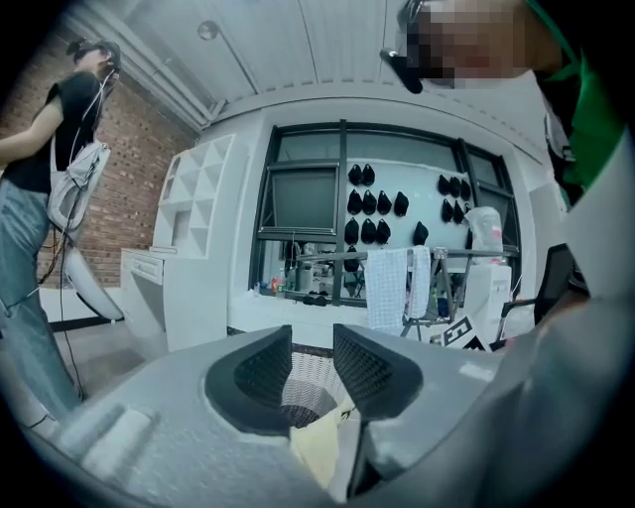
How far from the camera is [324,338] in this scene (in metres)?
1.13

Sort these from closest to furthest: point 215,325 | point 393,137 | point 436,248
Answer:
point 436,248, point 215,325, point 393,137

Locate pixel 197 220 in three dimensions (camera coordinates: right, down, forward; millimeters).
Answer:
(-1016, -259, 1123)

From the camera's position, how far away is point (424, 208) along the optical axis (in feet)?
4.67

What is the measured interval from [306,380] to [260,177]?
1891 millimetres

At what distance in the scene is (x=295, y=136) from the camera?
1.85 metres

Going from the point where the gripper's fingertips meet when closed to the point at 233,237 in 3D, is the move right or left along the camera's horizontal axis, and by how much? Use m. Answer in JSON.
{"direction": "left", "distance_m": 0.762}

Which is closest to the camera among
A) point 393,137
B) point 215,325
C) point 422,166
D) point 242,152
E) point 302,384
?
point 302,384

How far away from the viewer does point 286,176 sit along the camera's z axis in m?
1.75

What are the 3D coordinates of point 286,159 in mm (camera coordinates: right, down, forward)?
(-371, -1251, 1864)

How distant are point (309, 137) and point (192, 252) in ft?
6.61

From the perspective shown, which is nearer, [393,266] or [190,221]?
[393,266]

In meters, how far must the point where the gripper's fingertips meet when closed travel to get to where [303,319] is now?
1.19

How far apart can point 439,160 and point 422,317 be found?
7.095 ft

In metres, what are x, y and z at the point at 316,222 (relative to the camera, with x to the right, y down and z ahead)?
(0.032, -0.327, 1.765)

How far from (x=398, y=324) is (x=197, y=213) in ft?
5.40

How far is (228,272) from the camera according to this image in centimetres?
129.7

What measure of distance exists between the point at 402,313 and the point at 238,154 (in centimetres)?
174.5

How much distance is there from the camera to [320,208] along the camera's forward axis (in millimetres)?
1737

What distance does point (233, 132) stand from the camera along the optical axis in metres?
1.53

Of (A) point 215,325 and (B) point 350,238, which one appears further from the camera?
(B) point 350,238

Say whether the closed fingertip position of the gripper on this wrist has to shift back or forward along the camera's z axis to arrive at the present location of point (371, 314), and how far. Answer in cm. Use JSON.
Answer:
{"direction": "forward", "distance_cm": 49.1}

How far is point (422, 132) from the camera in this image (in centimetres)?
143.9

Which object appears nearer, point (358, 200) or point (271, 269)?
point (358, 200)

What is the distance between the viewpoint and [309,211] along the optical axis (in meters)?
1.77

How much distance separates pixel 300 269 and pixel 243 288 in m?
0.67

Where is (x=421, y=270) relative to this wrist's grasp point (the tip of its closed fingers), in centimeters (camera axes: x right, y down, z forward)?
(47.0, 3.7, 46.8)
